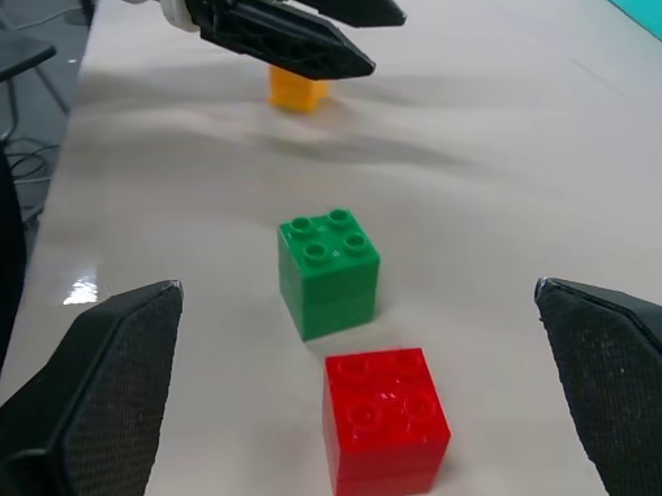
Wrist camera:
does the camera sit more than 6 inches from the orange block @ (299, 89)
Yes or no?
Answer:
Yes
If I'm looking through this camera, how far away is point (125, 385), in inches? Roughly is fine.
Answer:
3
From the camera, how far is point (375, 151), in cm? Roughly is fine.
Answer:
30
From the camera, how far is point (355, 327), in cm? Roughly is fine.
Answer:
21
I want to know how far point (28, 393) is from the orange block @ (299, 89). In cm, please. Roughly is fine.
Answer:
28
